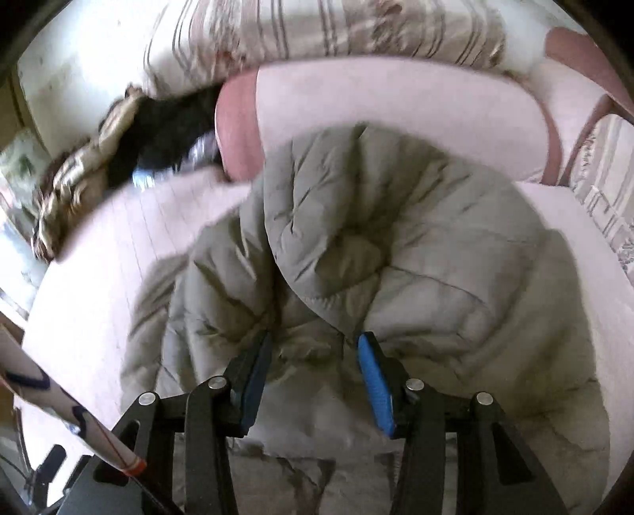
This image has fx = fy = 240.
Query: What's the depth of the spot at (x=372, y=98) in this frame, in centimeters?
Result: The camera is separated from the spot at (x=372, y=98) by 32.1 cm.
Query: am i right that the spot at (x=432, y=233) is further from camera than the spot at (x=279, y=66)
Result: No.
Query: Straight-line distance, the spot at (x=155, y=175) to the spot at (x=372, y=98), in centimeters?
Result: In the real scene, the spot at (x=155, y=175) and the spot at (x=372, y=98) are separated by 46.2 cm, point to point.
